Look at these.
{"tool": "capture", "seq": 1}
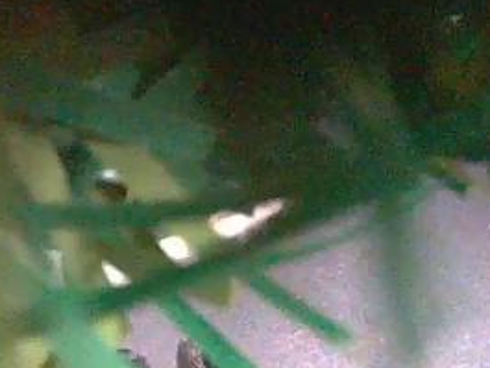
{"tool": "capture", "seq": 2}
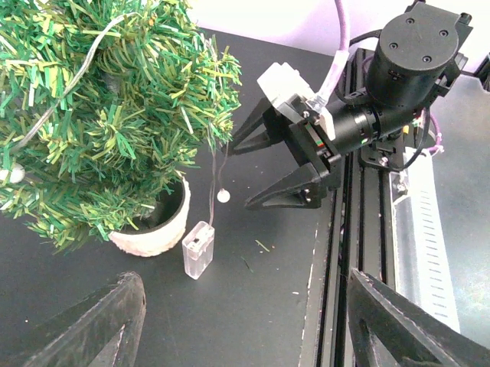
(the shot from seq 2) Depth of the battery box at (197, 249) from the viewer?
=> Estimated at 28.7 centimetres.
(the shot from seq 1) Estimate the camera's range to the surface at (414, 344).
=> 23.6 centimetres.
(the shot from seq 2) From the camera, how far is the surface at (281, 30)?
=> The depth is 75.6 centimetres.
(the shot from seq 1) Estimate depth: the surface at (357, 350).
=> 22.7 centimetres from the camera.
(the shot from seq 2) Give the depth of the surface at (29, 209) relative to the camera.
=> I'd say 20.1 centimetres.
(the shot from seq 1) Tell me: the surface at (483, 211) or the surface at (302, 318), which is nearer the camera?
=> Pretty sure it's the surface at (302, 318).
